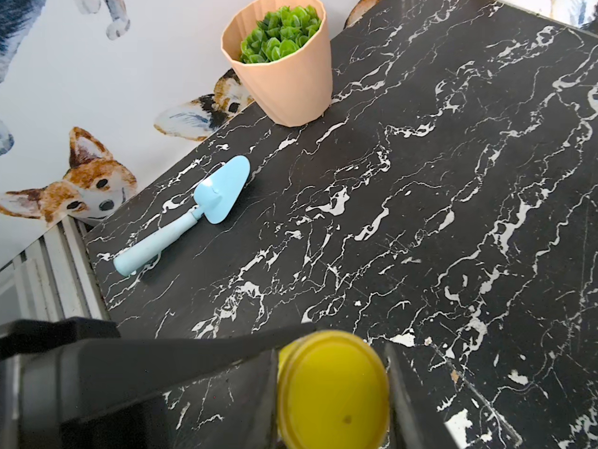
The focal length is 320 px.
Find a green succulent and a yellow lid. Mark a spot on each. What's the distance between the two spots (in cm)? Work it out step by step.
Green succulent: pixel (287, 28), depth ≈ 35.5 cm
Yellow lid: pixel (331, 386), depth ≈ 8.5 cm
Offset in the image plane ≈ 22.2 cm
Depth offset = 35.5 - 8.5 = 27.0 cm
Distance = √(offset in the image plane² + depth offset²) = √(22.2² + 27.0²) = 35.0 cm
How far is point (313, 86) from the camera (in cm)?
40.2
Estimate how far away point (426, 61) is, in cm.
46.3
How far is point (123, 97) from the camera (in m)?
0.433
